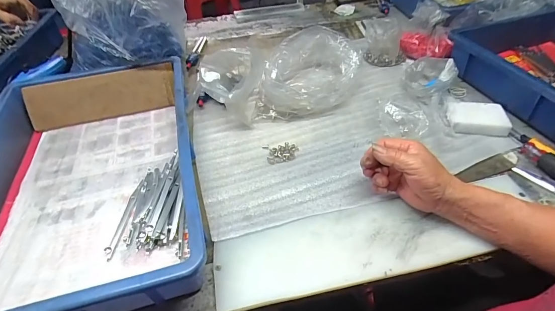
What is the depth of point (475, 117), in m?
0.481
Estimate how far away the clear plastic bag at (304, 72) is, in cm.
57.3
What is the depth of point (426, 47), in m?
0.634
